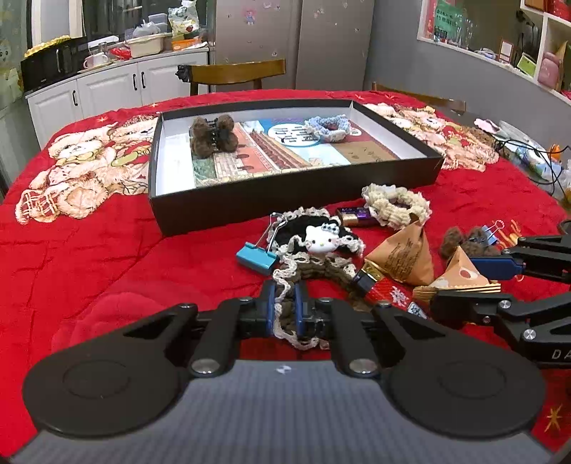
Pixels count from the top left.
Estimate depth: the spot at pixel (327, 144). Give it in centimetres. Digits only.
34.6
Which is the far one, the spot at pixel (111, 312) or the spot at pixel (172, 256)?
spot at pixel (172, 256)
The spot at pixel (408, 53) — depth (centimetres)? Digits only.
114.1
